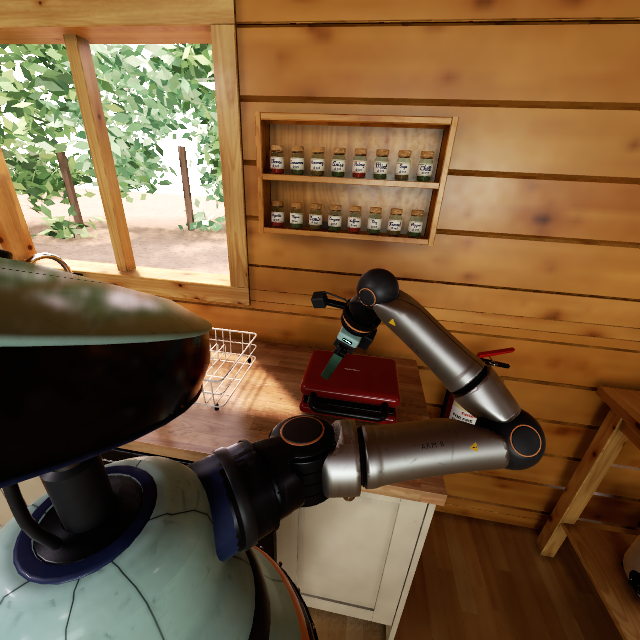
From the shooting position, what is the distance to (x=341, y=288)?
122.1cm

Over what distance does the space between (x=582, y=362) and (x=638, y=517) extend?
3.101 feet

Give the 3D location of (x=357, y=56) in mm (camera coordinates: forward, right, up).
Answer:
(917, 112, 786)

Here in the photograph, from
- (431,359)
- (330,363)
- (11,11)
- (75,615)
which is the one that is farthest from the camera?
(11,11)

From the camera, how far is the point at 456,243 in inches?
42.73

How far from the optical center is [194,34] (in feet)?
3.285

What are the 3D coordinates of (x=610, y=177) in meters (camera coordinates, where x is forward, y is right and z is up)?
(0.941, 0.889, 0.436)

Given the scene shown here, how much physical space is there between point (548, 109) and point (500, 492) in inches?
63.47

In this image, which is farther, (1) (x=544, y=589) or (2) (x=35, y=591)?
(1) (x=544, y=589)

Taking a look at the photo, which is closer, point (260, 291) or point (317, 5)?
point (317, 5)

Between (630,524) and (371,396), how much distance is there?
1.649 m

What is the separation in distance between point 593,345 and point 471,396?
42.99 inches

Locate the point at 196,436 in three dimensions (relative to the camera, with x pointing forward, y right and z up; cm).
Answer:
(86.5, -34.7, -32.8)

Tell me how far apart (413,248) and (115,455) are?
117.7 centimetres

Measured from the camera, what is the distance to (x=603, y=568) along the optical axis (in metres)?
1.206

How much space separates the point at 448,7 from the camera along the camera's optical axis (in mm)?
842

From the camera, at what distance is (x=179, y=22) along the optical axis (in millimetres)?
940

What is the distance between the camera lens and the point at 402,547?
0.906 m

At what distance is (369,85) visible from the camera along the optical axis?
94.1 centimetres

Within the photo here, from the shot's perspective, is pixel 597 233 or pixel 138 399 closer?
pixel 138 399

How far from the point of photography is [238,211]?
45.16 inches

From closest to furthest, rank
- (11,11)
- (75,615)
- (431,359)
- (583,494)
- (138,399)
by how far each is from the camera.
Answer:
1. (138,399)
2. (75,615)
3. (431,359)
4. (11,11)
5. (583,494)

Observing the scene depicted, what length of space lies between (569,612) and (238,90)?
2.364 meters
